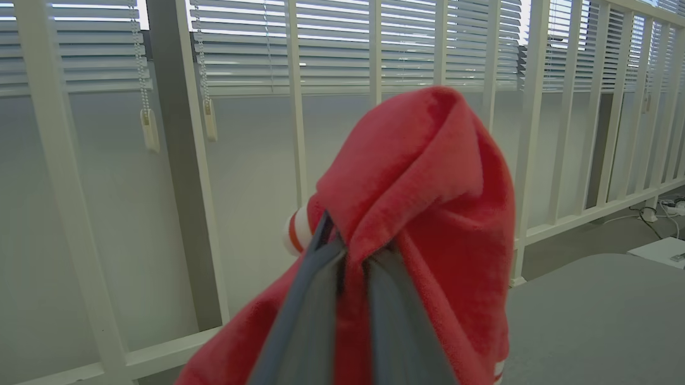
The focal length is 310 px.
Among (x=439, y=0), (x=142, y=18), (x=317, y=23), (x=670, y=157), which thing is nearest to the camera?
(x=142, y=18)

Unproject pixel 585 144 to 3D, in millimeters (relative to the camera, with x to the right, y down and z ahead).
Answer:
(940, -185, 1166)

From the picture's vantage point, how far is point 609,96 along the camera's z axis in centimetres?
118.0

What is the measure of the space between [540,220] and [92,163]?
1.383 meters

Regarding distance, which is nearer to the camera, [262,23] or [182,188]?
[262,23]

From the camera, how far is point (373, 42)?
687 millimetres

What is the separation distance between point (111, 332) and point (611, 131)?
1.713m

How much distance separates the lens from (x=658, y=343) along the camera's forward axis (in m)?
0.415

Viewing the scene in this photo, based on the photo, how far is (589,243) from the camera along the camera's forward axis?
48.08 inches

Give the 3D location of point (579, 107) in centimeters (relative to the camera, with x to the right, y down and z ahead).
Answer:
(88.2, -31.4, 111.3)

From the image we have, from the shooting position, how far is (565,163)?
3.707 ft

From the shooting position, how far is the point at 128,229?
0.747 metres

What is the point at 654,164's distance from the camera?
141.5 cm

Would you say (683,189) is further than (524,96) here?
Yes

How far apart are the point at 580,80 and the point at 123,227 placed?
1.513 metres

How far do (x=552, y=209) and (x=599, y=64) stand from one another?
0.558 meters

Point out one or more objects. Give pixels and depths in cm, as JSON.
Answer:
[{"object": "white railing", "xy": [62, 172], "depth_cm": 46.7}, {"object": "seat", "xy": [619, 319], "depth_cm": 46.7}]

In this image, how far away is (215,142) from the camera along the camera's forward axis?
2.474ft
